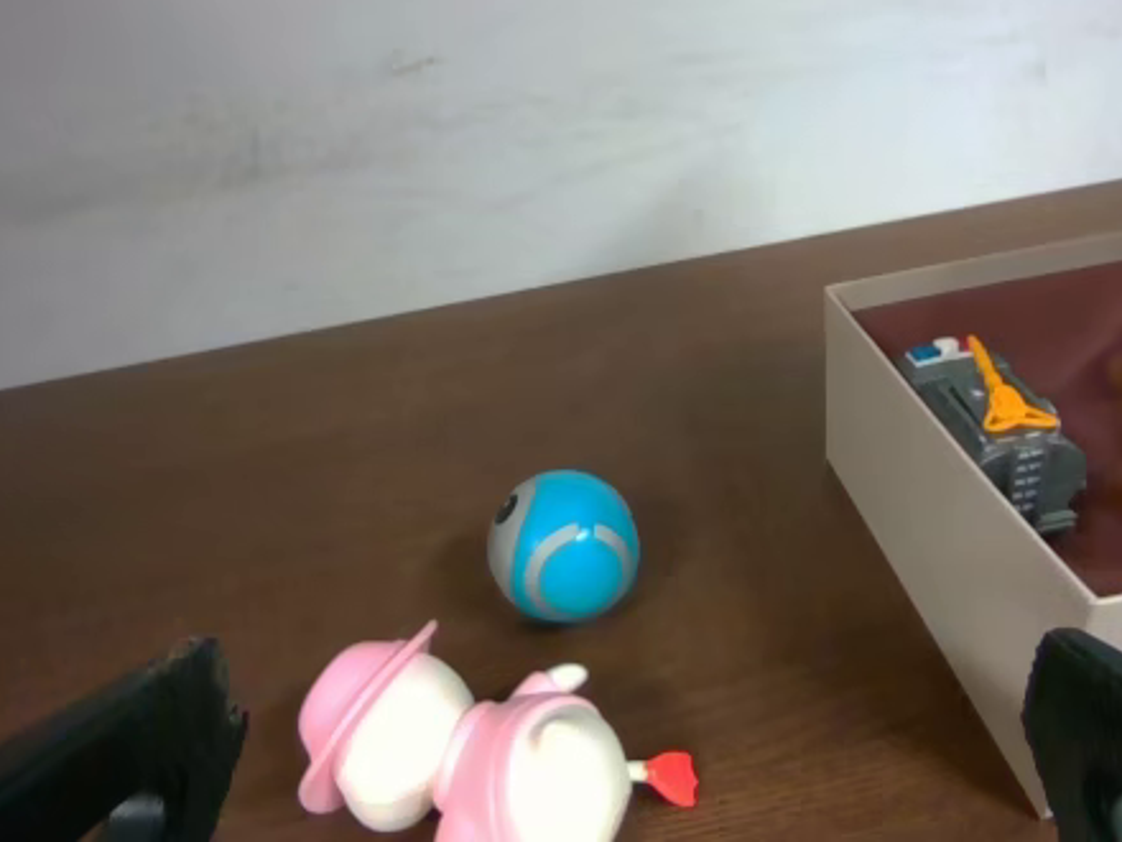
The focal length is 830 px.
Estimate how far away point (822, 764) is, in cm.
26.9
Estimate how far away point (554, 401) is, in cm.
48.6
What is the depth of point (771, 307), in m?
0.555
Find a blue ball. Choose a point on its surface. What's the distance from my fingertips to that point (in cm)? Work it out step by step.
Where the fingertips would meet: pixel (632, 678), depth ≈ 9.5 cm
Blue ball: pixel (562, 526), depth ≈ 30.3 cm
Forward = object depth - fingertip depth = 30.3 - 9.5 = 20.8 cm
Right of the fingertips ≈ -2.8 cm
Down from the fingertips ≈ 1.8 cm
Distance = √(forward² + right² + down²) = √(20.8² + (-2.8)² + 1.8²) = 21.1 cm
